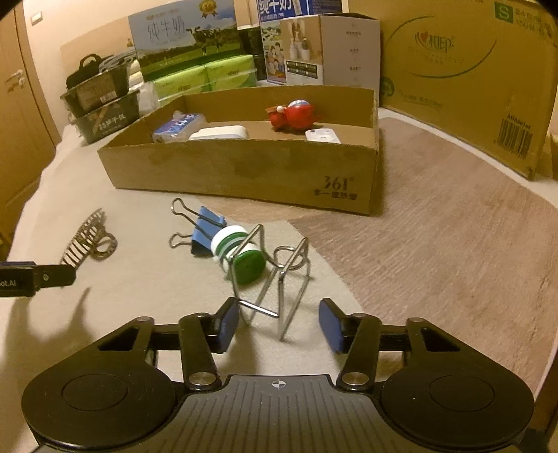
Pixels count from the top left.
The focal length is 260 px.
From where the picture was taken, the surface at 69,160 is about 47.2 centimeters away.
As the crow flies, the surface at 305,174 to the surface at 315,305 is 10.7 centimeters.
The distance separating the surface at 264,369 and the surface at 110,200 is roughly 29.5 centimeters.
